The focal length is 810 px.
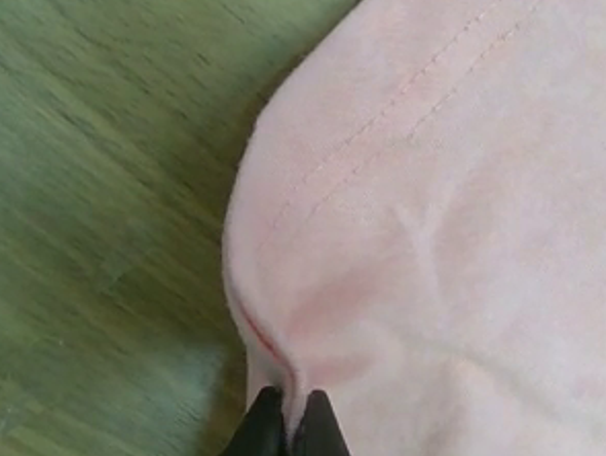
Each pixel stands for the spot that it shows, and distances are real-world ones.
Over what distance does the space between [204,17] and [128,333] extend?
0.062m

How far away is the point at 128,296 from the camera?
15.8cm

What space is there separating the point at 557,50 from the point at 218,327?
0.284ft

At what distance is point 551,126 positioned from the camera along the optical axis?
0.164 metres

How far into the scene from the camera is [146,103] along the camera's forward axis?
0.149 meters

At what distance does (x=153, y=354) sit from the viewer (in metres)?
0.162

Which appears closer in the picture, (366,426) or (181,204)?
(181,204)

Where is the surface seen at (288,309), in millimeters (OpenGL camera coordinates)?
(-3, -17, -163)

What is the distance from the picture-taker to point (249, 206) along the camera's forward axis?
15.6 centimetres

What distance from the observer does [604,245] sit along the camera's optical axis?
0.570 feet

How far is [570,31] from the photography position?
15.9 cm

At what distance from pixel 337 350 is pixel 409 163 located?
0.041m

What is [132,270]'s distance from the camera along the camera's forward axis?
157 mm

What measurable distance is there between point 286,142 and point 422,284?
4.2 centimetres

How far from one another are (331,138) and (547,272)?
57 millimetres

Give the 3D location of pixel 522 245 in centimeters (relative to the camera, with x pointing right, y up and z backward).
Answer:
(4.7, -0.4, -17.0)

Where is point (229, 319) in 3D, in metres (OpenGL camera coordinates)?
(-0.015, -0.019, -0.163)

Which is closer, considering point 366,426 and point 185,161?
point 185,161

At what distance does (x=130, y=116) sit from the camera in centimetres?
14.9
